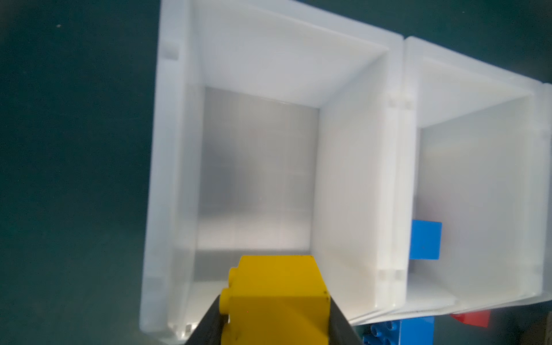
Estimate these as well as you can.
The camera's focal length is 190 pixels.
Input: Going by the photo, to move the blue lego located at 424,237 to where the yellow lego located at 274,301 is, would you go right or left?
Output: left
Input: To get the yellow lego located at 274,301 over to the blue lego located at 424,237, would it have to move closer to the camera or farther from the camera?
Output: farther
